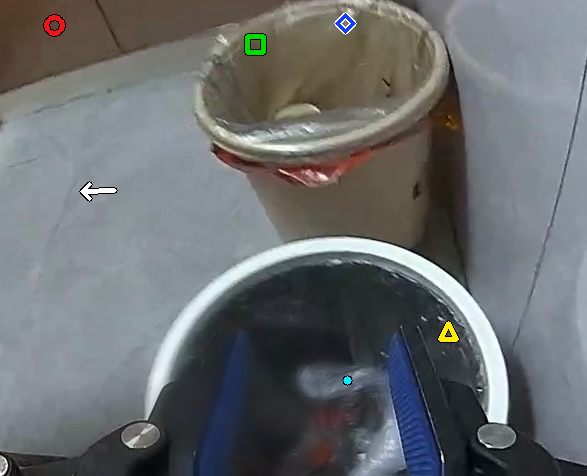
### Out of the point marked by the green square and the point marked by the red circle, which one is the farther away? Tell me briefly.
The point marked by the red circle.

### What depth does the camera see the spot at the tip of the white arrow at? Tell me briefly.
Around 91.2 cm.

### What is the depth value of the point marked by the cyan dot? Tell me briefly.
Roughly 46.0 cm from the viewpoint.

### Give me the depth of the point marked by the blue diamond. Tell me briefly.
Somewhere near 58.5 cm.

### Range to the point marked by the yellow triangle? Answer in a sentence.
It's 36.1 cm away.

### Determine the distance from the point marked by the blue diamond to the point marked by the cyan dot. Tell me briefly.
Just about 41.6 cm.

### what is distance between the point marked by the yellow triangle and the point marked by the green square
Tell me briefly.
Roughly 41.6 cm in a straight line.

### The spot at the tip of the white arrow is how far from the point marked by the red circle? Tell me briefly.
Approximately 39.1 cm.

